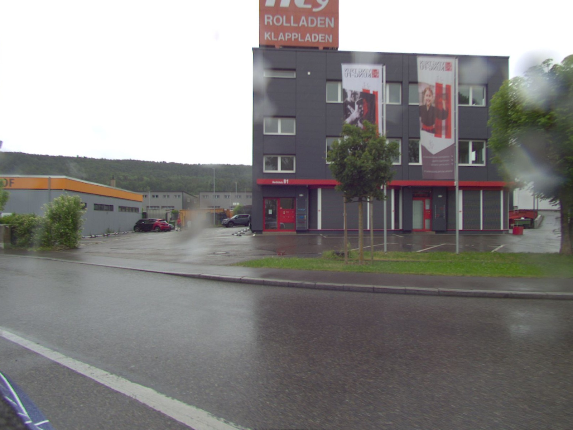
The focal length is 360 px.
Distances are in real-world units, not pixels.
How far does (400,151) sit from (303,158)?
1458cm

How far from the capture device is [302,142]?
2396cm

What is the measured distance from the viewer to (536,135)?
10098 millimetres

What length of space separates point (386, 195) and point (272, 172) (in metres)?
14.8

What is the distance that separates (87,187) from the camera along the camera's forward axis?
1257 inches

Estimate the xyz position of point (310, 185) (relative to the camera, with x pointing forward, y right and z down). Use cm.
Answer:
(2302, 158, -185)

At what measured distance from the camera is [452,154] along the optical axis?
39.6 feet

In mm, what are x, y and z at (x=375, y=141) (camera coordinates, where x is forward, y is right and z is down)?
(9336, 2355, -1882)

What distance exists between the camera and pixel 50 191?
27.9m

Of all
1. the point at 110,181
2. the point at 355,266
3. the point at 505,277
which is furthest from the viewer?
the point at 110,181

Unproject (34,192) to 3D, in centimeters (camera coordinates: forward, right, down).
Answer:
(2780, -1924, -167)

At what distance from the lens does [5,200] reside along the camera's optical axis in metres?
22.4

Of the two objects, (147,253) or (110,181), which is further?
(110,181)

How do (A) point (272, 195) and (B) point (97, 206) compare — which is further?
(B) point (97, 206)

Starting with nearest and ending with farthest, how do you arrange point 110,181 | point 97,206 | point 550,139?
1. point 550,139
2. point 97,206
3. point 110,181

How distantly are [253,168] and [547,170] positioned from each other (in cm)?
1695

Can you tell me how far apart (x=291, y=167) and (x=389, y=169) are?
1701 centimetres

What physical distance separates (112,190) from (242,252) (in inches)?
1105

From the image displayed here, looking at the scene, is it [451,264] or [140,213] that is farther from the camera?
[140,213]

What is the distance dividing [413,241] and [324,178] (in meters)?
7.26

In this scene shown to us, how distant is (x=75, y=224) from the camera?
56.1 ft

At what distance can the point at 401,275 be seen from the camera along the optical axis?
7.88 meters

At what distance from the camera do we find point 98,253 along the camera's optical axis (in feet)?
52.9
